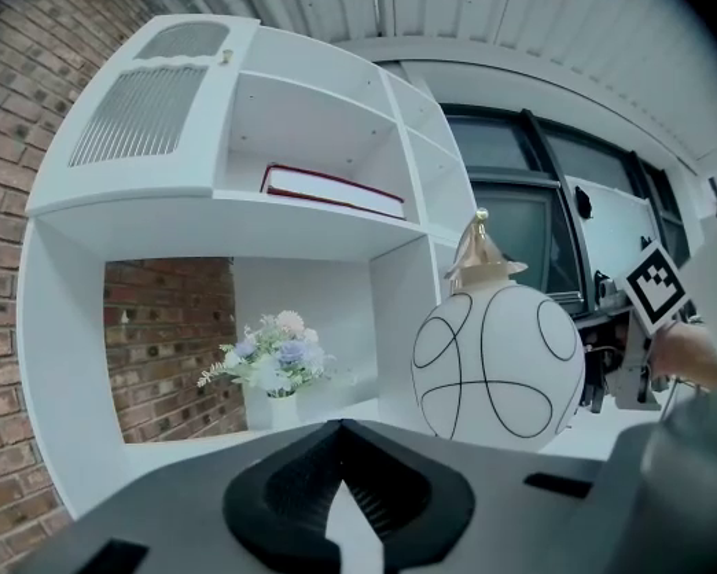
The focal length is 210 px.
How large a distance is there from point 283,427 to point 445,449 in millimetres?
343

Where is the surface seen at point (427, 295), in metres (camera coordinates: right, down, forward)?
(0.149, 0.017, 0.438)

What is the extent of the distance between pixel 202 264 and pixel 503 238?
1598 mm

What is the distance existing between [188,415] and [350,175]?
0.992m

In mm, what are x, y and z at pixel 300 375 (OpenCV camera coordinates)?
(-90, 138, 295)

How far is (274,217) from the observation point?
30.5 centimetres

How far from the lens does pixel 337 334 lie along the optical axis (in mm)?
843

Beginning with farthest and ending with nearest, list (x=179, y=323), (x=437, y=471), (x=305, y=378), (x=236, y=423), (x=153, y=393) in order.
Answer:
(x=236, y=423) > (x=179, y=323) > (x=153, y=393) > (x=305, y=378) > (x=437, y=471)

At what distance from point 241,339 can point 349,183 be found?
85.5cm

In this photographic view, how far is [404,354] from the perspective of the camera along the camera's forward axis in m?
0.488

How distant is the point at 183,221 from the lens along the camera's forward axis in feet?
0.815

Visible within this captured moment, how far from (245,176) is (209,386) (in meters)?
0.757

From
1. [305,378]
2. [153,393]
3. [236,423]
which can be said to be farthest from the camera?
[236,423]

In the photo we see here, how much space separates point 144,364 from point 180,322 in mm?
197

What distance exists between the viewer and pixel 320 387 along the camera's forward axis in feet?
2.641

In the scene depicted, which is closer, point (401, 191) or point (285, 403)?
point (285, 403)

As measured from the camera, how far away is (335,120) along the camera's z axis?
45.0 centimetres

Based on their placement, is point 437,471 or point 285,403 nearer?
point 437,471

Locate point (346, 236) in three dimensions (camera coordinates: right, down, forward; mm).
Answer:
(-23, -103, 423)

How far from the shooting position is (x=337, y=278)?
87.7 centimetres

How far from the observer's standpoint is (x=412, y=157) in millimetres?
474

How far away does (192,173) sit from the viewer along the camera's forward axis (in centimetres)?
19.9

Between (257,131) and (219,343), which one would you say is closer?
(257,131)
